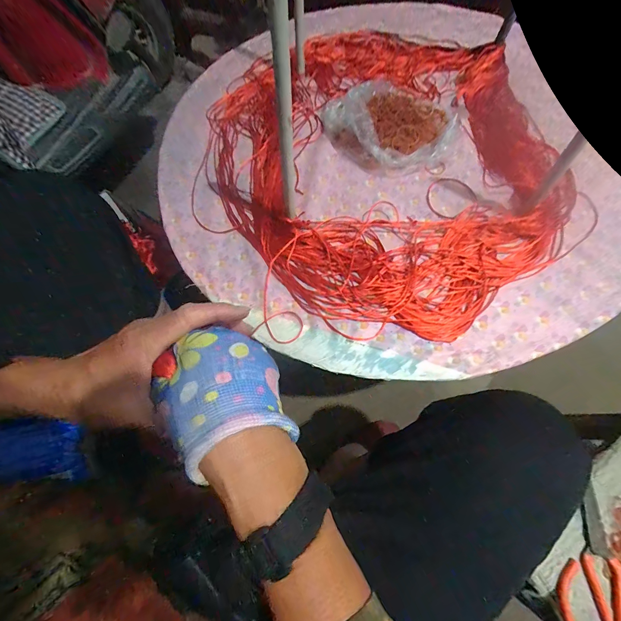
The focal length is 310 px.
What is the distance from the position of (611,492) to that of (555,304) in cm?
24.2

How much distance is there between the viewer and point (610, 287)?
414 millimetres

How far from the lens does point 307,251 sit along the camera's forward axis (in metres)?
0.449

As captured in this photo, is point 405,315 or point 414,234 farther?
point 414,234

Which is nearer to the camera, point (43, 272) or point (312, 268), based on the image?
point (312, 268)

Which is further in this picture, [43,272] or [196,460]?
[43,272]

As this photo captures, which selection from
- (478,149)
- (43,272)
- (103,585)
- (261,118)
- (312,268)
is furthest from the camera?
(43,272)

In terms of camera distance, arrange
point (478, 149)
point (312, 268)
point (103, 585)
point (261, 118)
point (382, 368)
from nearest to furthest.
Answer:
point (103, 585) < point (382, 368) < point (312, 268) < point (478, 149) < point (261, 118)

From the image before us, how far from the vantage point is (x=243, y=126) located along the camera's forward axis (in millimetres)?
562

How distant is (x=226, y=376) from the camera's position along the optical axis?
0.687 ft

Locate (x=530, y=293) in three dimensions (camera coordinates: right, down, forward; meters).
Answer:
(0.298, -0.023, 0.420)

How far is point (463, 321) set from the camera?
1.332ft

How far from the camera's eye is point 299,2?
18.29 inches

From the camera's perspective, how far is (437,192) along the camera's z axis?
481 mm

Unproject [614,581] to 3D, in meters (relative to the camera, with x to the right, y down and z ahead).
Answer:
(0.349, 0.311, 0.355)

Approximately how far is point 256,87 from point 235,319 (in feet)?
1.779

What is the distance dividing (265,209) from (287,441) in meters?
0.360

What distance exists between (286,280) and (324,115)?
12.85 inches

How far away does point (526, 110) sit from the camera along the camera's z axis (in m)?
0.527

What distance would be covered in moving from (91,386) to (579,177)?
2.233 feet

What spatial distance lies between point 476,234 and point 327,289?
8.97 inches

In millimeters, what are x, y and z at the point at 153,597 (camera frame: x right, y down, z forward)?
(-82, 150, 161)

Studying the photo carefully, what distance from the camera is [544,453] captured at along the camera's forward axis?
308 mm
